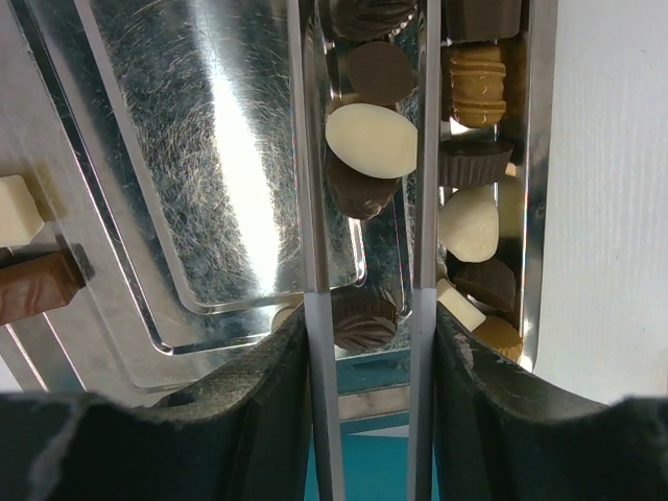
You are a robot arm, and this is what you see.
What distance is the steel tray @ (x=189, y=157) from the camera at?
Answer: Around 19.6 centimeters.
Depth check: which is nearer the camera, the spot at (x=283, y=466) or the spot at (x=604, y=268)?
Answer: The spot at (x=283, y=466).
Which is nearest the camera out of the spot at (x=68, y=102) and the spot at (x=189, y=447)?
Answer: The spot at (x=189, y=447).
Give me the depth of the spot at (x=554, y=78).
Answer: Around 18.3 centimeters.
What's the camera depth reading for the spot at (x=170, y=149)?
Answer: Around 19.4 centimeters.
